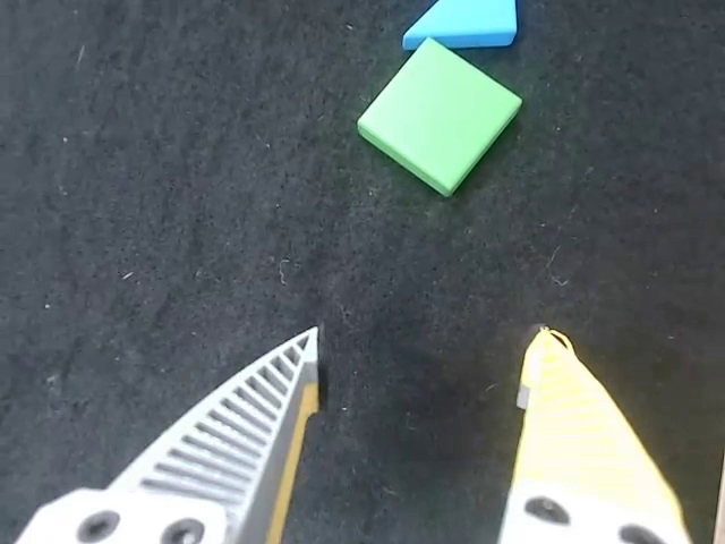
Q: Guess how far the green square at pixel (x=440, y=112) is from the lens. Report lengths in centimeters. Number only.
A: 15.4
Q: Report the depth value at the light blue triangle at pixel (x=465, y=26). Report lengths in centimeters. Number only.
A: 16.1
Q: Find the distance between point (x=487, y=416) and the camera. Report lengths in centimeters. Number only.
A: 14.6
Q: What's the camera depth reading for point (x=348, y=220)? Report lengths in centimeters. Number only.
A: 15.9
